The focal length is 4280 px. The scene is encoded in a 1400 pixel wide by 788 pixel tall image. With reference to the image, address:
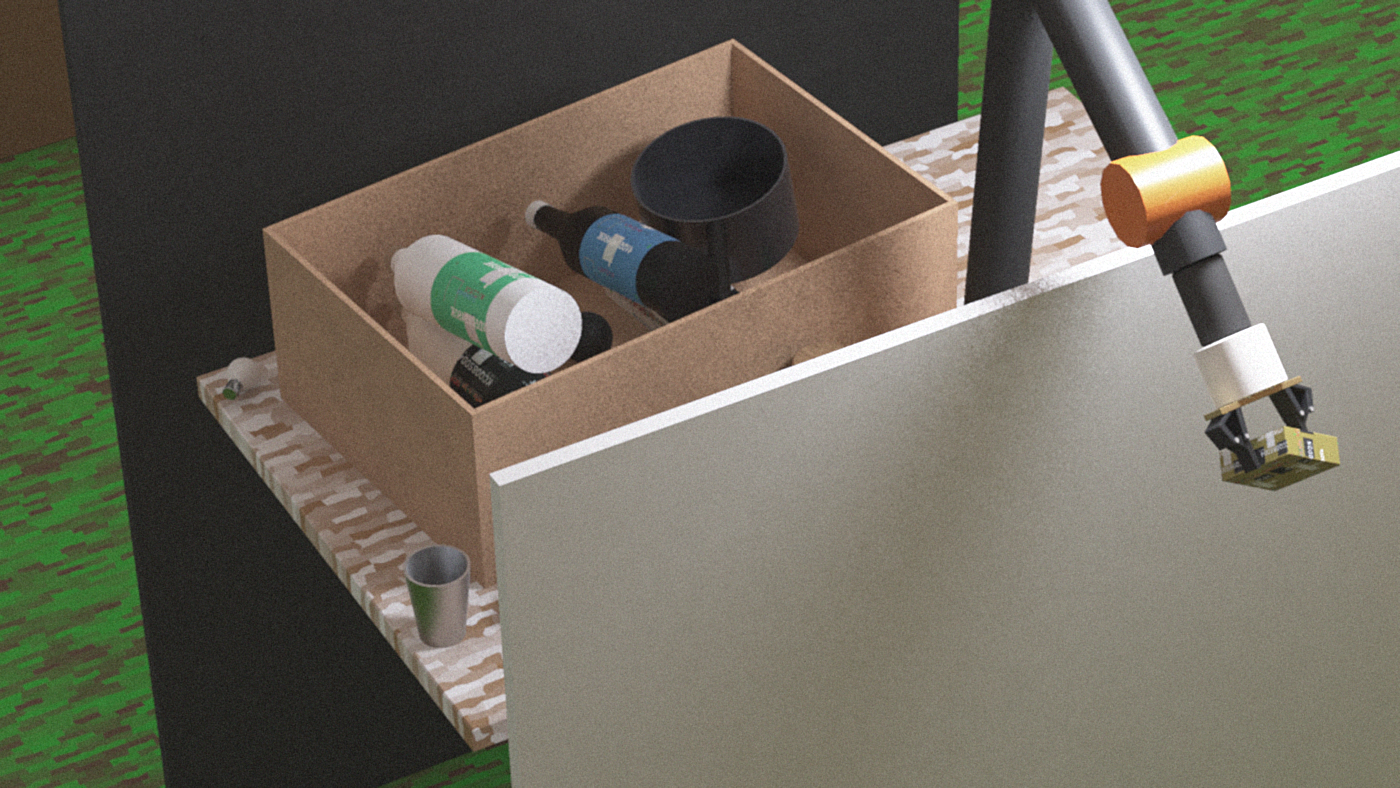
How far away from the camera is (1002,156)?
418.6cm

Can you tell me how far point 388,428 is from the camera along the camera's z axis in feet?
14.29

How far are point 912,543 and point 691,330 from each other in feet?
1.15

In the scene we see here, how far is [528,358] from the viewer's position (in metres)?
4.26

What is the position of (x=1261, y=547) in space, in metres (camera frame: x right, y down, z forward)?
(0.573, 0.157, 4.373)

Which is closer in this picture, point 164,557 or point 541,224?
point 541,224

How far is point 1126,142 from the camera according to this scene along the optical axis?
3.91m

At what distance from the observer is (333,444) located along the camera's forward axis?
4493mm

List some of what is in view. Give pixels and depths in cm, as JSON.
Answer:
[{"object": "bulb", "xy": [240, 377], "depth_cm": 455.6}, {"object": "pot", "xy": [720, 194], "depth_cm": 467.3}]

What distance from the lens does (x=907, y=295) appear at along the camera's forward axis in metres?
4.46

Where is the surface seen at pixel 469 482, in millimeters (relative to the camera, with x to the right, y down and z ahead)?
(-228, 88, 4236)

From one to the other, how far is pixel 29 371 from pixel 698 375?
2056 mm

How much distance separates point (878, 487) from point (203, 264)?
43.66 inches

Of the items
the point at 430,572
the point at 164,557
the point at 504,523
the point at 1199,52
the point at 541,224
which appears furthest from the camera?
the point at 1199,52

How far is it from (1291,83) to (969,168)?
1.90m

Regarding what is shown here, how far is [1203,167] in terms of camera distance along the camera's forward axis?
153.16 inches

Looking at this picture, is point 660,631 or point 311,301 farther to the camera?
point 311,301

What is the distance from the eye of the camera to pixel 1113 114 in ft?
12.87
